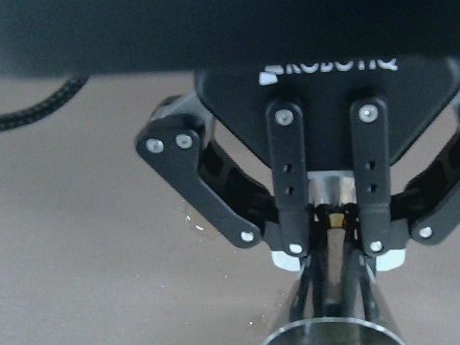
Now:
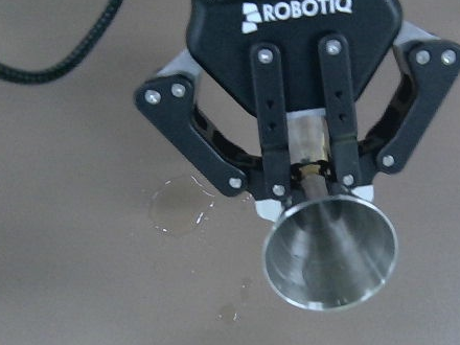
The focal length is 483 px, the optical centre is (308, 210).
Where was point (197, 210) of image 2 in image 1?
hidden
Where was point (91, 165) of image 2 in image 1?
[125, 153]
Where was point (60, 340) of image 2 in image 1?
[90, 329]
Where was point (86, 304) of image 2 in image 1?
[116, 297]
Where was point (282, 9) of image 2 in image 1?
[312, 72]
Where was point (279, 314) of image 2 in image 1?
hidden
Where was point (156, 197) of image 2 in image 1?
hidden
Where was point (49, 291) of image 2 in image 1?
[81, 280]
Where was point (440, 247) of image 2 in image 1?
out of view
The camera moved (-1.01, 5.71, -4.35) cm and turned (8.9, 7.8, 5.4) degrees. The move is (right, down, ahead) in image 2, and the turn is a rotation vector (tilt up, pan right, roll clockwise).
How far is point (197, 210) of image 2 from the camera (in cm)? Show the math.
Same point in image 1: hidden, so can't triangulate
Depth ≈ 35.6 cm
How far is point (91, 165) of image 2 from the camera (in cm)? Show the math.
Same point in image 1: (125, 153)
Lens distortion: small
Corrected for the turn = (125, 153) rotated by (-8.9, -7.8, -5.4) degrees = (45, 249)
Shift in y = 249 − 165 = 84 px
Pixels from centre = 249 − 210 = 39 px
Depth = (focal length × move down − pixels from centre × move ahead) ÷ shift = (483 × 5.71 − 39 × (-4.35)) ÷ 84 = (2757.93 − (-169.65)) ÷ 84 = 2927.58 ÷ 84 = 34.9 cm
